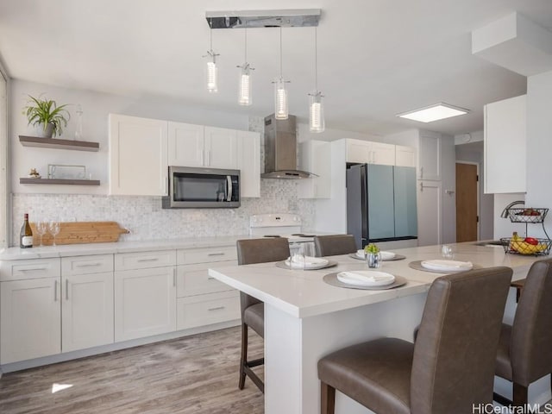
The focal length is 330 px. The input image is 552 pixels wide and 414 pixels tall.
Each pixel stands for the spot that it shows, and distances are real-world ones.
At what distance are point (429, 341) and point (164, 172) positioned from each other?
114 inches

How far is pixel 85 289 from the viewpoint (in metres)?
2.73

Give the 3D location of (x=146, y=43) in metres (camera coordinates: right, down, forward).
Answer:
(-0.92, -1.16, 2.35)

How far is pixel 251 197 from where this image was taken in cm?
409

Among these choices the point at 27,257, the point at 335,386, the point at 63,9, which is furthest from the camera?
the point at 27,257

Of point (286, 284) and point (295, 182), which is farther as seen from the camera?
point (295, 182)

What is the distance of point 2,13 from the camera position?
1980 millimetres

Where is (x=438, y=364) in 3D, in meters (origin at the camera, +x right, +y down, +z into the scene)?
(0.52, 0.50, 1.05)

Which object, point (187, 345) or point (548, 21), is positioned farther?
point (187, 345)

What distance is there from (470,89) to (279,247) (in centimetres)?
259

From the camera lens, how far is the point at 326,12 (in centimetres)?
198

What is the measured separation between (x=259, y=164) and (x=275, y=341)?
2.64 m

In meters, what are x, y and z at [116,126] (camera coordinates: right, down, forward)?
(-1.50, -0.76, 3.11)

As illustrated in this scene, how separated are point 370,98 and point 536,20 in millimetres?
1626

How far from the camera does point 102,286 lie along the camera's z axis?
2791mm

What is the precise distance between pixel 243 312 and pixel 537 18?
8.66 feet

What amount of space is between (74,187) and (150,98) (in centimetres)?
118

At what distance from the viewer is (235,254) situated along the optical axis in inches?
136

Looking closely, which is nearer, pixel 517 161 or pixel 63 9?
pixel 63 9

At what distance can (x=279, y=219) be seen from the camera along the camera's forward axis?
4375mm

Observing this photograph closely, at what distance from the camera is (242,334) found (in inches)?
86.4

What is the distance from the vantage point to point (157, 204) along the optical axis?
3.60m

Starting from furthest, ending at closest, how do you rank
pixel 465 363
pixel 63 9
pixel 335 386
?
1. pixel 63 9
2. pixel 335 386
3. pixel 465 363
